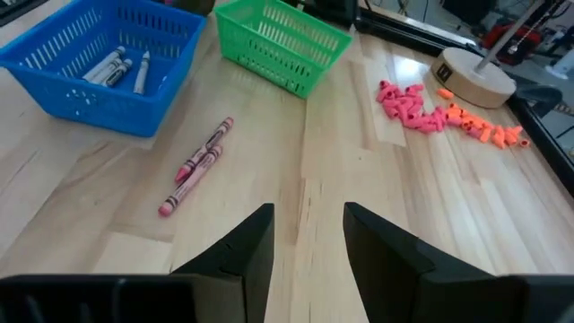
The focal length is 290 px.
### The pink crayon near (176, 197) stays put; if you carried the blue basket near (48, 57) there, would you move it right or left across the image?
Right.

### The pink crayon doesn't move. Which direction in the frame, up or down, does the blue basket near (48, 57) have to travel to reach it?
Down.

